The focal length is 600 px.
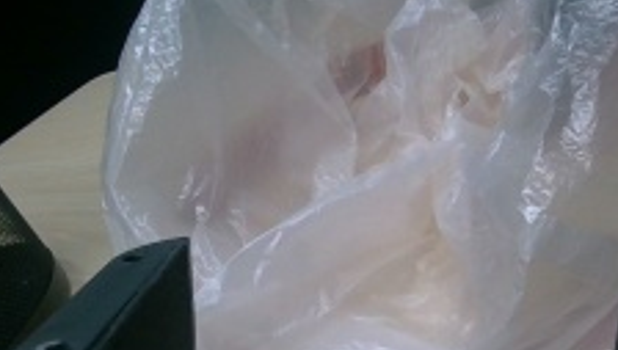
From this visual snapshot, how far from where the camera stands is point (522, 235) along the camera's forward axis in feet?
0.417

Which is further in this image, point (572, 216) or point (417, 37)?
point (417, 37)

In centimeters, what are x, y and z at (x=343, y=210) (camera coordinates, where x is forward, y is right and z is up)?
(20.4, 1.2, -1.2)

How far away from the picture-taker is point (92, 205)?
0.450 metres

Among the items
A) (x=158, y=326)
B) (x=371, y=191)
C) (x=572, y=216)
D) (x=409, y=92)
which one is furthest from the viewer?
(x=409, y=92)

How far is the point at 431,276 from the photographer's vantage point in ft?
0.729

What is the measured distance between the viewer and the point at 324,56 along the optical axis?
326 millimetres

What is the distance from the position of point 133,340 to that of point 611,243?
0.343 ft

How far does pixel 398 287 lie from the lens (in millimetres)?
219

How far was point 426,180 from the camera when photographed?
22.6 centimetres

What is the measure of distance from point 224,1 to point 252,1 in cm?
1.9

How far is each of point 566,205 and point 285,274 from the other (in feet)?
0.318

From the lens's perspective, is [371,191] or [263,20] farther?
[263,20]

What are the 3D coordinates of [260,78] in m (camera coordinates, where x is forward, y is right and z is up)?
(0.286, -0.022, 0.044)

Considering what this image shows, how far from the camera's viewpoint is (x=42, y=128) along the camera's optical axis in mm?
730

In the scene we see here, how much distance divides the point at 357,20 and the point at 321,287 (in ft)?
0.586

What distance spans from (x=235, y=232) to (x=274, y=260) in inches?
1.57

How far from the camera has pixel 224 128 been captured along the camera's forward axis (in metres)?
0.260

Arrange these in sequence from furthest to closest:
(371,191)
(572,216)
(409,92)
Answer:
(409,92)
(371,191)
(572,216)

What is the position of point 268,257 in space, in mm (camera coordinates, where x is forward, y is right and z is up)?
(192, -13, -27)

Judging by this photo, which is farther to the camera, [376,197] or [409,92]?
[409,92]

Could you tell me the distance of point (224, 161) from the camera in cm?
25.2

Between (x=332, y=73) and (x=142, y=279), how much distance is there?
254 millimetres
